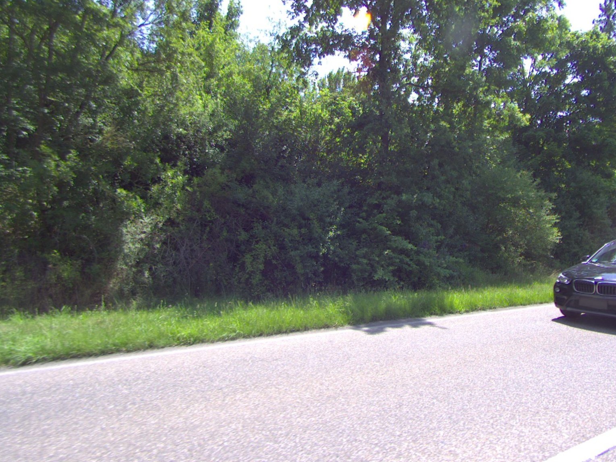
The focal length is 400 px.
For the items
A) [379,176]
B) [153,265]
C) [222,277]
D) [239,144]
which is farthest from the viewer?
[379,176]

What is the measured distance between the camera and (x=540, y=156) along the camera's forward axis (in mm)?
21633

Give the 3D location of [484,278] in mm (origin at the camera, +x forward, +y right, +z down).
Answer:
(14088, 6275, 1634)

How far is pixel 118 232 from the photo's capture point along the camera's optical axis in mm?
9711

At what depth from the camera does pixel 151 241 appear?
9.62 m

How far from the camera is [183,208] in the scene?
11.7 meters

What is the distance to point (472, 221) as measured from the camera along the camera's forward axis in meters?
15.6

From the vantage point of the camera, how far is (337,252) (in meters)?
11.2

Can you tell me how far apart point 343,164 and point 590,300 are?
28.6ft

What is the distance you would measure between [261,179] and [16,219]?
6.60 m

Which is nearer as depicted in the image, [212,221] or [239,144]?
[212,221]

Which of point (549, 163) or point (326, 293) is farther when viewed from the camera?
point (549, 163)

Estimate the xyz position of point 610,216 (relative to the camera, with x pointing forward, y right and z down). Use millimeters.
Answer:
(22817, 17308, -794)

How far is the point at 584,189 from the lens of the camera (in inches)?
791

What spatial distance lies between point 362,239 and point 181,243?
5.44 meters

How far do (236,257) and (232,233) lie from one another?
100 centimetres

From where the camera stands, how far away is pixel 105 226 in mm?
9470

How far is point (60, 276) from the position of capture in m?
8.17

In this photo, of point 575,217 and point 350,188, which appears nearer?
point 350,188

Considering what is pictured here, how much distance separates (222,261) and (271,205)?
223 centimetres

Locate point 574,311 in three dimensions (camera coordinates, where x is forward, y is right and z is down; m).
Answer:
(8.29, 5.55, 1.62)

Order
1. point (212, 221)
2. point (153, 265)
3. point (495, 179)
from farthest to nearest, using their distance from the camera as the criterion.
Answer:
point (495, 179) → point (212, 221) → point (153, 265)

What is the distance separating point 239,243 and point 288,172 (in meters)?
4.15
